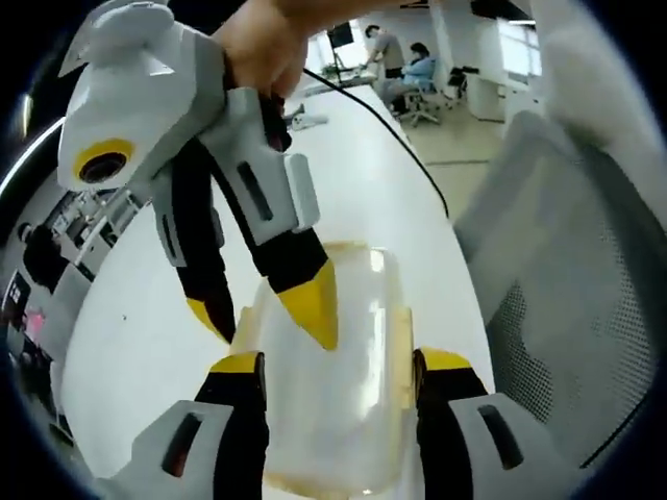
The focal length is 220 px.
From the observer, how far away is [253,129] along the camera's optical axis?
0.072 meters

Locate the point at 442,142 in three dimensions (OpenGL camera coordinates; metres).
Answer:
(1.235, 1.296, -2.199)

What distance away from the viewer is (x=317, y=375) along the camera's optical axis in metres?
0.173

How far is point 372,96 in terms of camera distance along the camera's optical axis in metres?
0.935

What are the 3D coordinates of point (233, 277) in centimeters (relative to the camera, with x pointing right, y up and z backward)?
(-14.6, -3.7, -28.3)

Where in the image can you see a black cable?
(405, 146)

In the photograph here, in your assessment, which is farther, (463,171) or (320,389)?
(463,171)

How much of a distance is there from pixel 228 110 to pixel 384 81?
3246 millimetres

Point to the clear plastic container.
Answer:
[343, 416]

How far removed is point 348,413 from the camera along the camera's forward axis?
0.478 feet

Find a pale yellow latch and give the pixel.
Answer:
(401, 349)

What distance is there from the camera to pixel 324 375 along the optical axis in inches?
6.78

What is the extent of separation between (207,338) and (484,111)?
4030mm

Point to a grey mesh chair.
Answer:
(563,314)

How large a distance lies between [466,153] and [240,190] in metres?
2.550

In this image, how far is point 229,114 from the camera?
6.8 centimetres

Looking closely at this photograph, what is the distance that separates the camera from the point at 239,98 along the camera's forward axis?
2.57 inches

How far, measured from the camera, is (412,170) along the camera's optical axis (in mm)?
363

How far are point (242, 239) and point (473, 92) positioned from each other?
12.613 ft

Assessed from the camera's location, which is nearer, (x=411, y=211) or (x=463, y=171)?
(x=411, y=211)

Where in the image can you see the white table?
(136,343)
